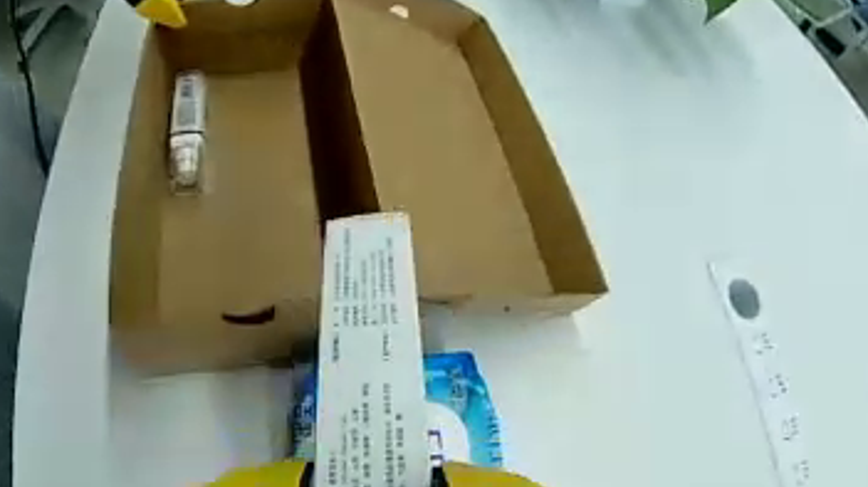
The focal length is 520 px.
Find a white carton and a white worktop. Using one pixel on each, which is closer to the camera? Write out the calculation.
White carton: at (374, 394), depth ≈ 11.9 cm
White worktop: at (696, 147), depth ≈ 47.8 cm
Compare the depths: 11.9 < 47.8
Closer to the camera: white carton
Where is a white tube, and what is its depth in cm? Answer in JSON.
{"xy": [186, 129], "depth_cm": 38.9}
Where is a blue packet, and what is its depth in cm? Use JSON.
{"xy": [453, 406], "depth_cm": 28.8}
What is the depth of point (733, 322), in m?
0.369
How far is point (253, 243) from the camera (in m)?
0.374
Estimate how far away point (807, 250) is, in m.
0.419
